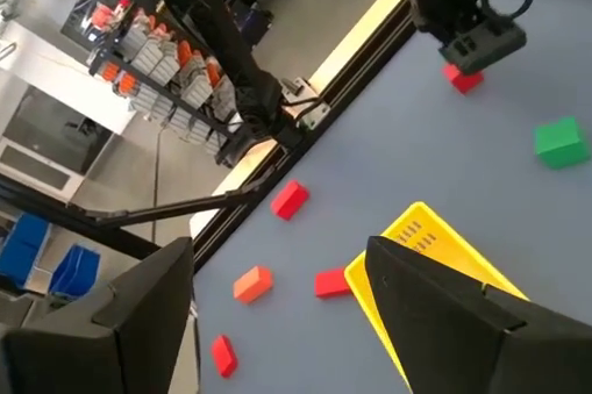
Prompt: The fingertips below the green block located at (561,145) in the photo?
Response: Yes.

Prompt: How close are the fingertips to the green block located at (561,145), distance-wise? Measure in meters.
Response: 0.347 meters.

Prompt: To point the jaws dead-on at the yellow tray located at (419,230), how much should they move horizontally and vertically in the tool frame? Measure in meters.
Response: 0.173 meters to the right; 0.124 meters down.

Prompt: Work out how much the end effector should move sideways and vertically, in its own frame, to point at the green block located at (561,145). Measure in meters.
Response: 0.266 meters to the right; 0.024 meters down.

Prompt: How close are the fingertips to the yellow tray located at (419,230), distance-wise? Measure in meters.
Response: 0.332 meters.

